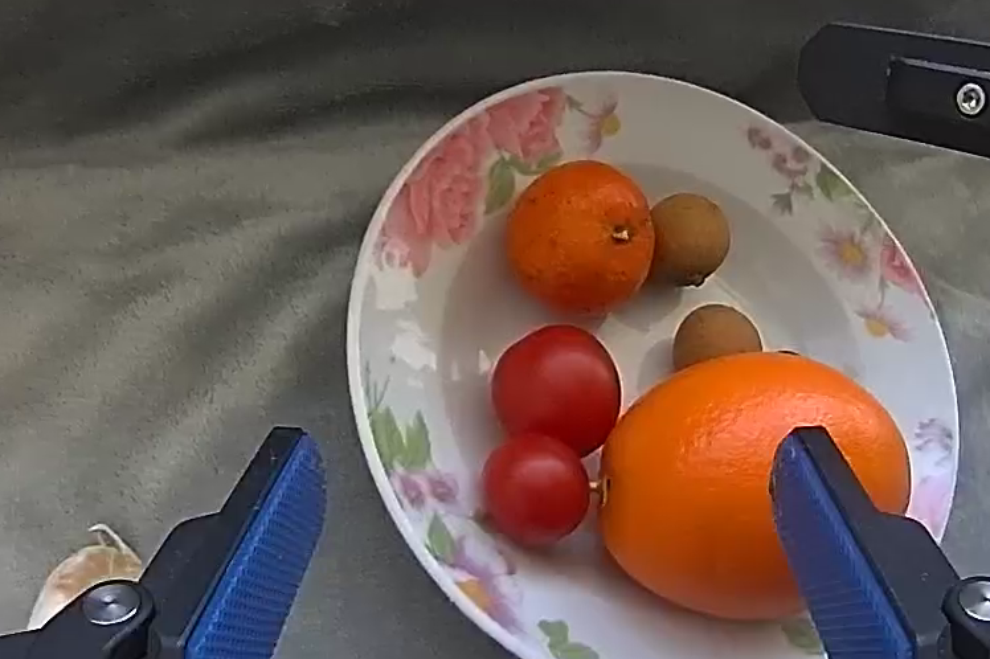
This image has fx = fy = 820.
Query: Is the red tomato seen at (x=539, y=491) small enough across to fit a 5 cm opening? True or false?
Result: True.
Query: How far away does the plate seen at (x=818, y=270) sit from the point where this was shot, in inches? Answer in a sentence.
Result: In this image, the depth of the plate seen at (x=818, y=270) is roughly 10 in.
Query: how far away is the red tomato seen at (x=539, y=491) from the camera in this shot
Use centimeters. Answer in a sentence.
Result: From the viewpoint of this photo, the red tomato seen at (x=539, y=491) is 17 cm away.
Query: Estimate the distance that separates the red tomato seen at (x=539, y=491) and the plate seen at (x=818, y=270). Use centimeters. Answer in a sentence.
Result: The straight-line distance between the red tomato seen at (x=539, y=491) and the plate seen at (x=818, y=270) is 13 cm.
